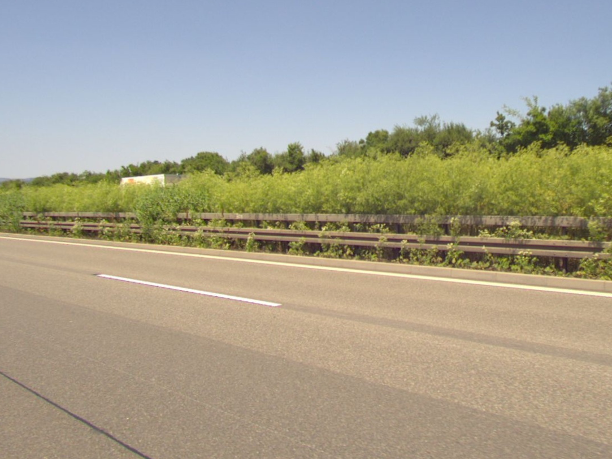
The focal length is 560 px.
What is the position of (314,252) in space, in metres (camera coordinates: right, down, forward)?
(0.24, 0.57, 14.82)

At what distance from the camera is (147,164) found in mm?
77531

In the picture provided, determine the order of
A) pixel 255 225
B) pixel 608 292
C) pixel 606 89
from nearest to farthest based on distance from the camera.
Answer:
pixel 608 292
pixel 255 225
pixel 606 89

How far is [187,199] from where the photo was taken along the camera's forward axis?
20.1 metres

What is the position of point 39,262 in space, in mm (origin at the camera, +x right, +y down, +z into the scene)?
(-7420, 859, 16829)

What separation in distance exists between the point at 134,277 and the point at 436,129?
34.4 m

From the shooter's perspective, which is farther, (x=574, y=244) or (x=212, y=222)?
(x=212, y=222)

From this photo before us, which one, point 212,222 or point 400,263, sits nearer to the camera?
point 400,263

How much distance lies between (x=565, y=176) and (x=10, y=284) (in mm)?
10931

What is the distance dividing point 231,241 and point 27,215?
1779cm

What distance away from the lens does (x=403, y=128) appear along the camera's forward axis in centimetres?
4528

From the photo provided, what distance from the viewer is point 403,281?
1081cm

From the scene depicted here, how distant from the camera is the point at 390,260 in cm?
1329

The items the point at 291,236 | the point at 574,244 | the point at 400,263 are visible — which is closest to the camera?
the point at 574,244

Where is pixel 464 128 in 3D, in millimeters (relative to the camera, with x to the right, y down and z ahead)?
(12129, -7518, 41935)

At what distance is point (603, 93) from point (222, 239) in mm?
26261

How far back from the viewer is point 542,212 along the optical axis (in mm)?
10343

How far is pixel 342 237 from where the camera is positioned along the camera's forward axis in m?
13.8

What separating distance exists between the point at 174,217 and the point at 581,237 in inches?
525

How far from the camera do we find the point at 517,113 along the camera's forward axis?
3720cm

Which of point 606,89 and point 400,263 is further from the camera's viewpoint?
point 606,89

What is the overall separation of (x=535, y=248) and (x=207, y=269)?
7.59 meters

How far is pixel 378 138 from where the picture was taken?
155 ft
